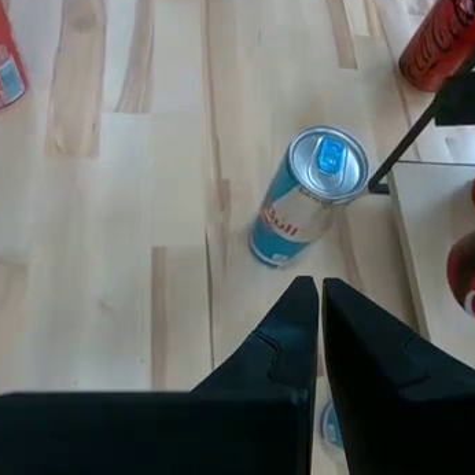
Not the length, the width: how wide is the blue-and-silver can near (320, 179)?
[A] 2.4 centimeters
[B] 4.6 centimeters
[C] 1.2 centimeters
[B] 4.6 centimeters
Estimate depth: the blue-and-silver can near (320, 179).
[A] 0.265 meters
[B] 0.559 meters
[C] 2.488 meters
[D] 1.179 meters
[A] 0.265 meters
